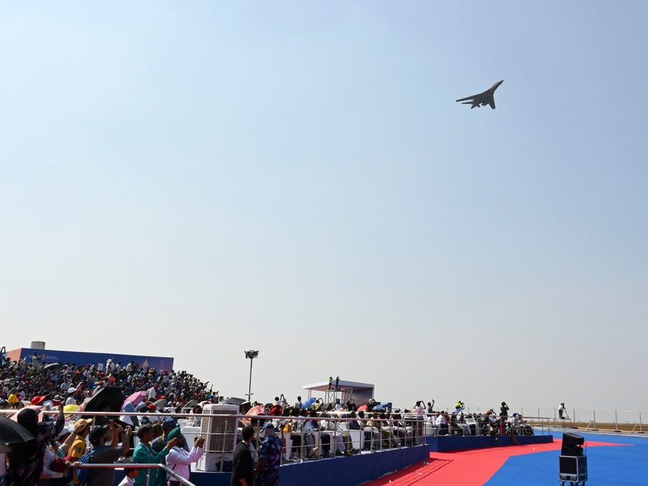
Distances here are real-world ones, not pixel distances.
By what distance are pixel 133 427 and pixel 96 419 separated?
150 centimetres

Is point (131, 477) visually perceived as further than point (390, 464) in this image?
No

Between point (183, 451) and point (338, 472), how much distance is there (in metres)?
6.10

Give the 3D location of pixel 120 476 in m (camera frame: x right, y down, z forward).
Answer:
(-3.17, 3.63, 9.14)

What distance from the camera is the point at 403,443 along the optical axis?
69.0 ft

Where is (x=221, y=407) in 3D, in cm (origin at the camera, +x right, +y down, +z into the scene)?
(-194, 310, 1111)

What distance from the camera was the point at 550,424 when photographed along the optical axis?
56154 millimetres

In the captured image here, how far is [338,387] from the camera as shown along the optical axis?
42.0 m

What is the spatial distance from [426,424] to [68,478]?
21.6 m

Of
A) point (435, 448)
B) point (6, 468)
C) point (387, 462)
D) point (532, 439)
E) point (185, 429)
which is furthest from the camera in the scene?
point (532, 439)

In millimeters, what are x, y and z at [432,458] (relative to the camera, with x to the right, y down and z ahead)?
(4165, 8297, 22858)

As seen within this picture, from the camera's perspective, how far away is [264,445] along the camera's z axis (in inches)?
354

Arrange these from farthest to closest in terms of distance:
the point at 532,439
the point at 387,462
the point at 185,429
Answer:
the point at 532,439
the point at 387,462
the point at 185,429

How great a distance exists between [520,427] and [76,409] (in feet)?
93.6

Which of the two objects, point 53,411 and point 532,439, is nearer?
point 53,411

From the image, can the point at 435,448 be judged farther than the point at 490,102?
No

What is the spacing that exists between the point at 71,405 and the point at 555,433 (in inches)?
1645

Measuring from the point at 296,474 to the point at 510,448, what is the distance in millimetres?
20149

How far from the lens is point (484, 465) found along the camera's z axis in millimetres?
20487

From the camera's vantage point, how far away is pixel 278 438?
9186 millimetres

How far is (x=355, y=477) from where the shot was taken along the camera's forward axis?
607 inches

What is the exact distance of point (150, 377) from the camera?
33.7 metres

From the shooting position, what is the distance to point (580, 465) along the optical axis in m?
14.6
